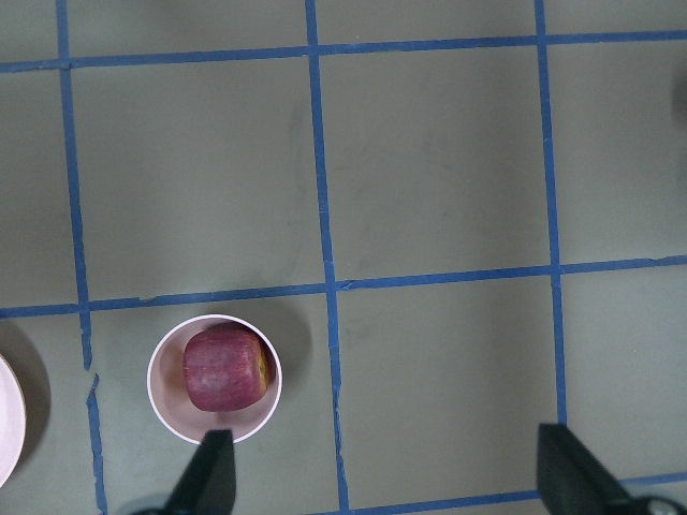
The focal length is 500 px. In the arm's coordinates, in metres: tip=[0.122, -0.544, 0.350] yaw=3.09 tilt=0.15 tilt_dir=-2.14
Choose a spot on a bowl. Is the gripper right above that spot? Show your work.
Bowl: at (189, 423)
Spot straight below the gripper: (335, 325)
Error right in the image ≈ -0.141 m
Error up in the image ≈ -0.086 m
Image right, in the arm's axes = (cos(yaw), sin(yaw)) = (cos(3.09), sin(3.09)) = (-0.999, 0.052)
Image up, in the arm's axes = (-sin(yaw), cos(yaw)) = (-0.052, -0.999)
Move = error right × image right + error up × image up = -0.141 × (-0.999, 0.052) + (-0.086) × (-0.052, -0.999) = (0.145, 0.079) m
Target = tip + move = (0.122, -0.544) + (0.145, 0.079) = (0.267, -0.465) m
Length of the move = √(0.145² + 0.079²) = 0.165 m
Lined up (within 0.02 m)? 0.165 ≥ 0.02, so no
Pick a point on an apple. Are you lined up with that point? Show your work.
Apple: at (225, 356)
Spot straight below the gripper: (335, 325)
Error right in the image ≈ -0.099 m
Error up in the image ≈ -0.018 m
Image right, in the arm's axes = (cos(yaw), sin(yaw)) = (cos(3.09), sin(3.09)) = (-0.999, 0.052)
Image up, in the arm's axes = (-sin(yaw), cos(yaw)) = (-0.052, -0.999)
Move = error right × image right + error up × image up = -0.099 × (-0.999, 0.052) + (-0.018) × (-0.052, -0.999) = (0.100, 0.013) m
Target = tip + move = (0.122, -0.544) + (0.100, 0.013) = (0.222, -0.531) m
Length of the move = √(0.100² + 0.013²) = 0.101 m
Lined up (within 0.02 m)? 0.101 ≥ 0.02, so no
